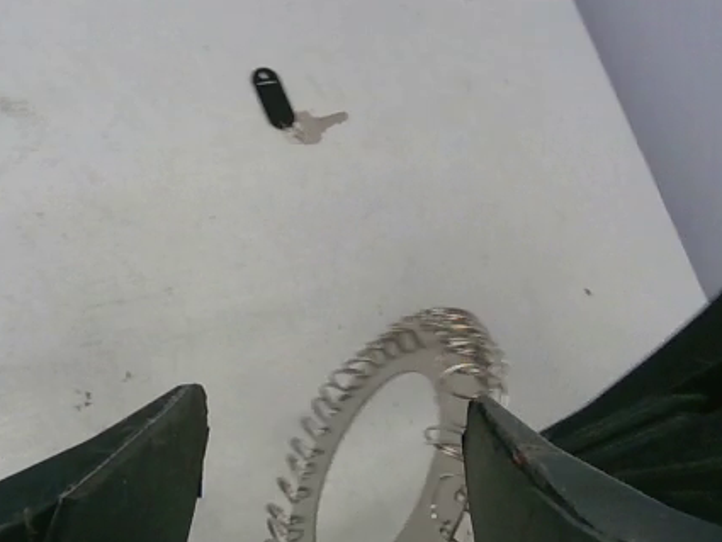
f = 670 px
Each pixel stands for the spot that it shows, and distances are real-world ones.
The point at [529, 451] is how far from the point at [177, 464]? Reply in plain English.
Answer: Straight-line distance, the point at [177, 464] to the point at [529, 451]: 6.5 cm.
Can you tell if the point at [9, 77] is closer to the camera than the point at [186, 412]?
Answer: No.
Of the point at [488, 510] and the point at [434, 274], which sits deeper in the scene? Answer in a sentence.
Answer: Of the point at [488, 510] and the point at [434, 274], the more remote from the camera is the point at [434, 274].
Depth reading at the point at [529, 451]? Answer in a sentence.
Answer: Relative to the camera, the point at [529, 451] sits at a depth of 10.4 cm.
